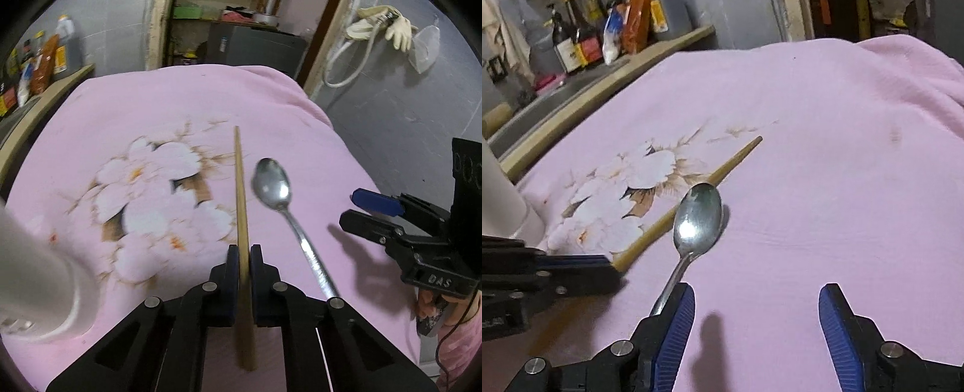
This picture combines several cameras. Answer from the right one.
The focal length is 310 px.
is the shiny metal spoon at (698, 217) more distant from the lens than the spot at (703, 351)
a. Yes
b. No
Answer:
a.
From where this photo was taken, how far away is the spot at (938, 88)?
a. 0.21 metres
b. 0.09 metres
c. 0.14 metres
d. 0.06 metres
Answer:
a.
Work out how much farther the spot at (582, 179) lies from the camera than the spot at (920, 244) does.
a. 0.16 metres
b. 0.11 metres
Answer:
a.
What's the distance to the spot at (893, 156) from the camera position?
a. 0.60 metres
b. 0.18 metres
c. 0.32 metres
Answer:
b.
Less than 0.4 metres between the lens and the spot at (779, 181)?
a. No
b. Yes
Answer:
b.
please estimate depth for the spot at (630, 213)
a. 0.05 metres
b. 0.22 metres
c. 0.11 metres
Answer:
b.
